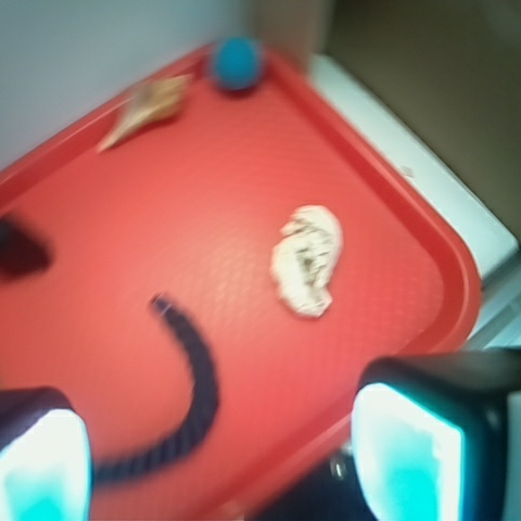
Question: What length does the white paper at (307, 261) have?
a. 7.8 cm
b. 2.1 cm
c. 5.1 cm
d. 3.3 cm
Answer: a. 7.8 cm

